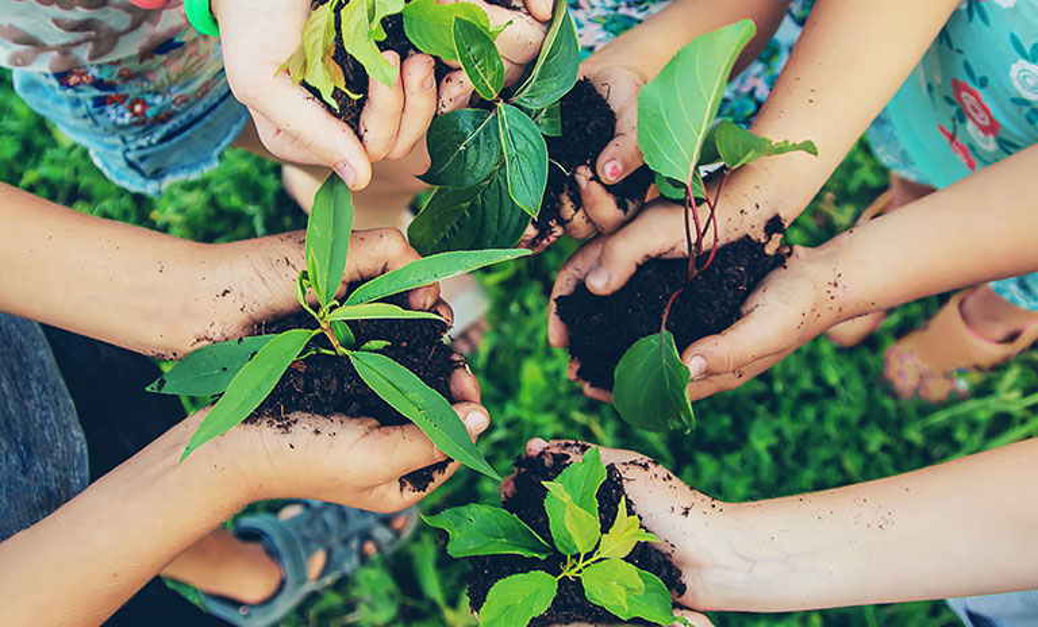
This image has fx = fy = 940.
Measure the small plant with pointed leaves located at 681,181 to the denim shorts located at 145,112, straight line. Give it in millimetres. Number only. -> 344
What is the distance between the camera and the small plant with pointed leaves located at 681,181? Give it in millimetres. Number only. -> 488
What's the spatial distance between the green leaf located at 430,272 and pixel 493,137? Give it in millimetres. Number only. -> 90
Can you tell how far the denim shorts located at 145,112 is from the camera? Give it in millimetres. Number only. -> 595
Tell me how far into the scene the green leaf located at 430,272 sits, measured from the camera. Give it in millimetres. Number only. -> 419
